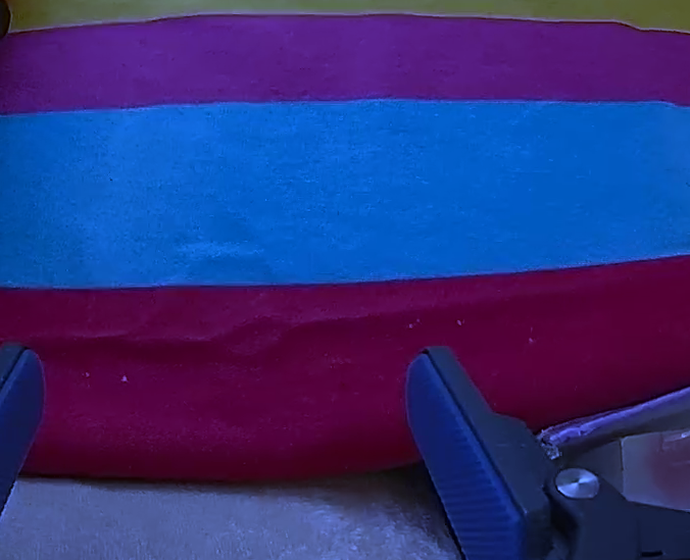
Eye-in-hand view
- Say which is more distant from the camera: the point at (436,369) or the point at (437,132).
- The point at (437,132)
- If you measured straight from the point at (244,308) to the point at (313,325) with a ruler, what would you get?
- ~1.9 centimeters
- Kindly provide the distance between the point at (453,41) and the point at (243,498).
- ~17.0 centimeters
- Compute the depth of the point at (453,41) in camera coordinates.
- ~21.8 centimeters
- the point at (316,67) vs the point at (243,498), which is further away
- The point at (316,67)
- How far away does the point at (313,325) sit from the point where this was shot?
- ~16.9 centimeters
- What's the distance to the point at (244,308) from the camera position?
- ~16.9 centimeters
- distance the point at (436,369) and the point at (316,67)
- ~13.0 centimeters
